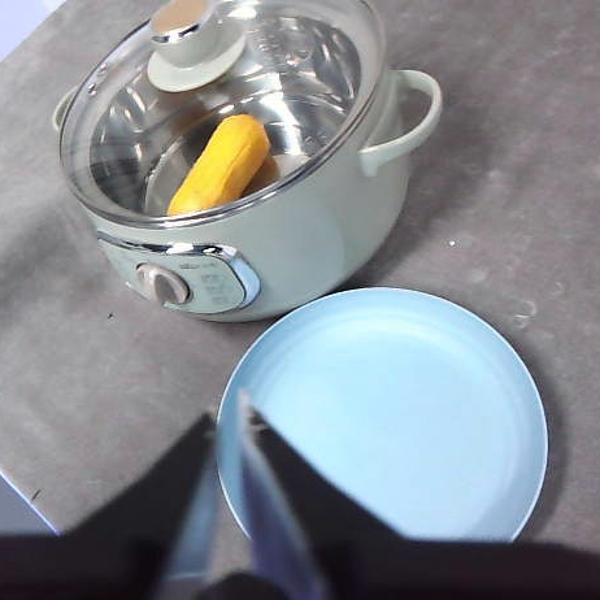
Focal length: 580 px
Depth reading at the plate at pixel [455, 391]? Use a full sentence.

The z-distance from the camera to the plate at pixel [455, 391] is 37.4 cm.

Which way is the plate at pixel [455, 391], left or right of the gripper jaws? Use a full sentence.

Aligning the TCP with the plate at pixel [455, 391] requires a shift to the right.

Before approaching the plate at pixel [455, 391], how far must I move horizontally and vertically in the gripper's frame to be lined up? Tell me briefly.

It's 14.2 cm right and 11.1 cm down.

